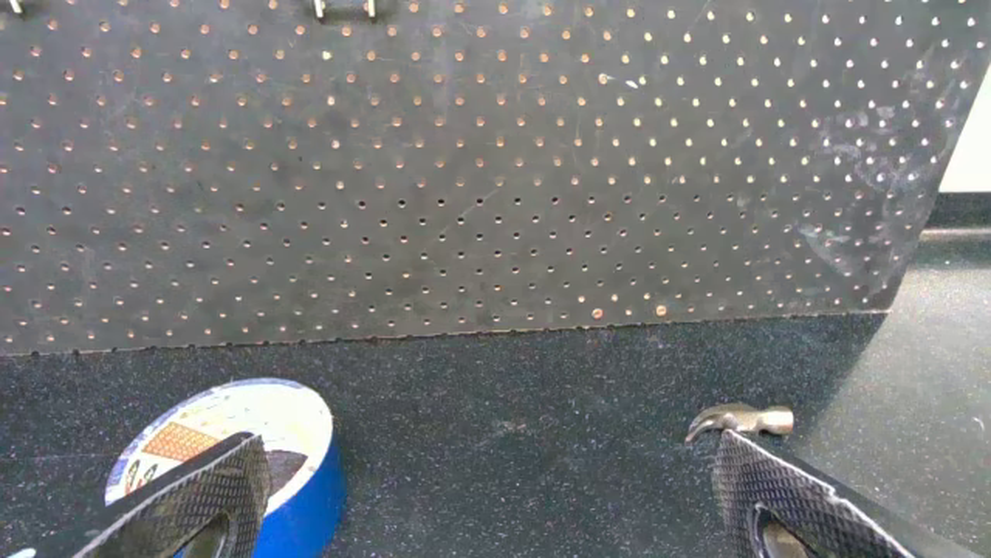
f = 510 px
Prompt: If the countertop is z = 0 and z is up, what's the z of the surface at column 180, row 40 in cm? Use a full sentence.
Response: The surface at column 180, row 40 is 20.4 centimeters above the countertop.

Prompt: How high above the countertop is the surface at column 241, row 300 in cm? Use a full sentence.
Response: The surface at column 241, row 300 is 3.8 centimeters above the countertop.

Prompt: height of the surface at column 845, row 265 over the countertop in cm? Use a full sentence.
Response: Measured up from the countertop, the surface at column 845, row 265 is at 4.6 centimeters.

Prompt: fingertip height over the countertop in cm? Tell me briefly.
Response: The fingertips are 15.1 centimeters off the countertop.

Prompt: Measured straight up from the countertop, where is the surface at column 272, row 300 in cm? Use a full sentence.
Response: Relative to the countertop, the height of the surface at column 272, row 300 is 3.7 centimeters.

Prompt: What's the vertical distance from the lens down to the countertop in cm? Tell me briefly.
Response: The lens's height over the countertop is 22.7 centimeters.

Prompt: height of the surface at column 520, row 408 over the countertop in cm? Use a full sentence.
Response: Measured up from the countertop, the surface at column 520, row 408 is at 0.0 centimeters.

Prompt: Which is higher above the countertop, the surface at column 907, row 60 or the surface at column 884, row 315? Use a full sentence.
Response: The one that's higher is the surface at column 907, row 60.

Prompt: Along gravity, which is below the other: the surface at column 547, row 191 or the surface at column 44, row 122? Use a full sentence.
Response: Of the surface at column 547, row 191 and the surface at column 44, row 122, the surface at column 547, row 191 is lower.

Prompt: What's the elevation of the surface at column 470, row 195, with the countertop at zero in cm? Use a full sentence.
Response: Relative to the countertop, the height of the surface at column 470, row 195 is 11.0 centimeters.

